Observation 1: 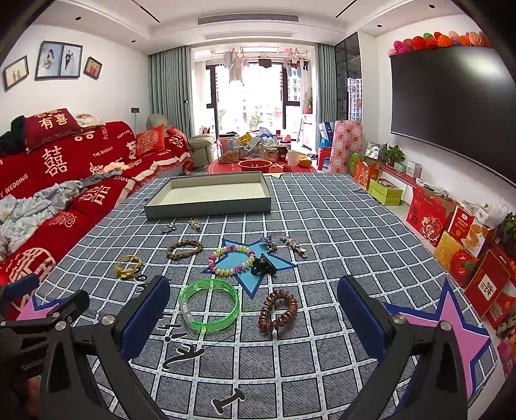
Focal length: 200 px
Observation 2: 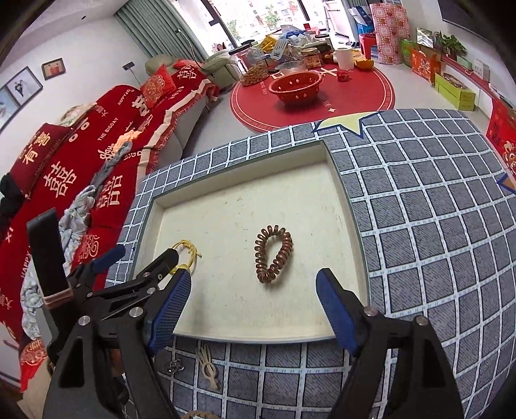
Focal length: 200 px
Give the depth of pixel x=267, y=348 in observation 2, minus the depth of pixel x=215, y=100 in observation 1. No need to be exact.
-3968 mm
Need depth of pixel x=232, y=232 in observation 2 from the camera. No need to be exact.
248 mm
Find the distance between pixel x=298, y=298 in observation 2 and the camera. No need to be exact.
176 mm
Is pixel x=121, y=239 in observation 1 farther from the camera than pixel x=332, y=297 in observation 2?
Yes
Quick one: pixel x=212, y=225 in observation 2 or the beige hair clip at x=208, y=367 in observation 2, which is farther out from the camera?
Pixel x=212, y=225 in observation 2
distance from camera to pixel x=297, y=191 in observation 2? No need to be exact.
240 mm
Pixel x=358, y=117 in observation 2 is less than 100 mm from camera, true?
No
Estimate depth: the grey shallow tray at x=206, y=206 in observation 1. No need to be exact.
418 mm
